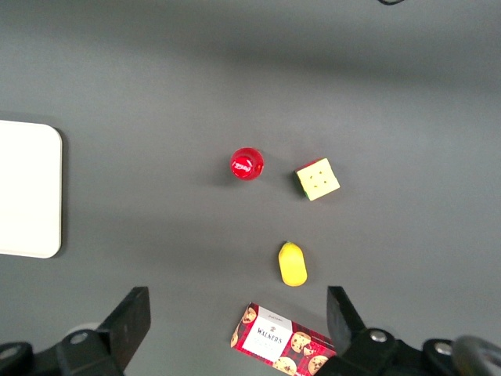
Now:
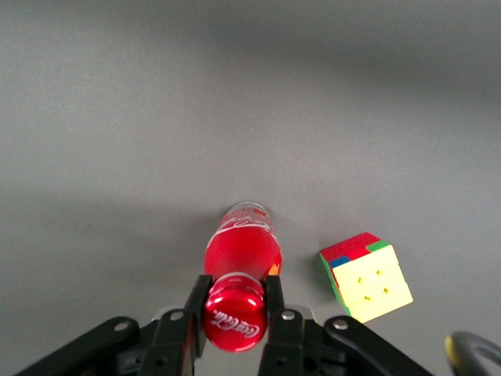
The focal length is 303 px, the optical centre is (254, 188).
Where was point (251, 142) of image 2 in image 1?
[254, 111]
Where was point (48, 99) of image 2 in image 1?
[147, 96]
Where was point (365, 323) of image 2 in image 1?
[322, 208]
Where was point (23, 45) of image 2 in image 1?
[134, 70]
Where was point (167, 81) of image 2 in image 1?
[207, 82]
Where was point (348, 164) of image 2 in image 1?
[307, 120]
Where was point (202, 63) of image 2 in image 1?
[225, 71]
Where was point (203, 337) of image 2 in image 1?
on the gripper
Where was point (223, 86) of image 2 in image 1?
[237, 83]
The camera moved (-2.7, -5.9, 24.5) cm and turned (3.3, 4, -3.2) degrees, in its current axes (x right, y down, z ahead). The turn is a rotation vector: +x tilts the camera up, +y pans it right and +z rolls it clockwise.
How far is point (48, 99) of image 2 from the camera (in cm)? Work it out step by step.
Same point in image 1: (147, 96)
Lens distortion: small
With the camera's turn undone = (147, 96) rotated by (-3.3, -4, 3.2) degrees = (130, 106)
Parallax in x = 130 - 48 = 82 px
Pixels from centre = 130 - 254 = -124 px
Depth = (focal length * move right - pixels from centre * move ahead) / parallax = (303 * (-2.7) - (-124) * 24.5) / 82 = (-818.1 - (-3038)) / 82 = 2219.9 / 82 = 27.1 cm
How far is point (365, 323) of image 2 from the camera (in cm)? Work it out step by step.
Same point in image 1: (322, 208)
Lens distortion: small
With the camera's turn undone = (322, 208) rotated by (-3.3, -4, 3.2) degrees = (299, 228)
Parallax in y = 228 - 323 = -95 px
Pixels from centre = 228 - 188 = 40 px
Depth = (focal length * move down - pixels from centre * move ahead) / parallax = (303 * (-5.9) - 40 * 24.5) / (-95) = (-1787.7 - 980) / (-95) = -2767.7 / (-95) = 29.1 cm
